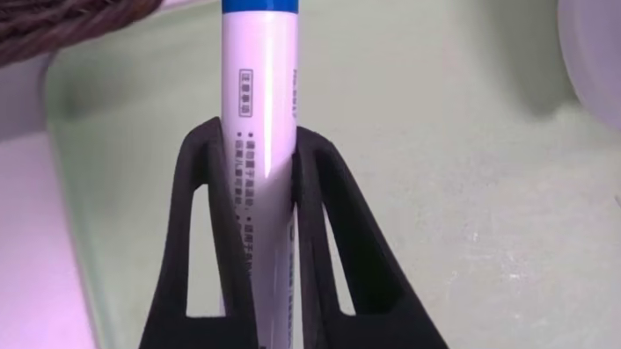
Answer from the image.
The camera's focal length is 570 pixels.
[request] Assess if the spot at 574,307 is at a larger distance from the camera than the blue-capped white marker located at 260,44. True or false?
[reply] True
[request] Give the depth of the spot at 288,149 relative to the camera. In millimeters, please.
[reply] Roughly 116 mm
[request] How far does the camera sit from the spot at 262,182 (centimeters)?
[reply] Roughly 11.5 cm
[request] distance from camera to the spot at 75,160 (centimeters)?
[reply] Roughly 28.6 cm
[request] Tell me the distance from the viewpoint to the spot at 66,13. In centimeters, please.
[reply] Roughly 19.5 cm
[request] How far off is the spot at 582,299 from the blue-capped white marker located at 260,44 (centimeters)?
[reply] Roughly 26.2 cm
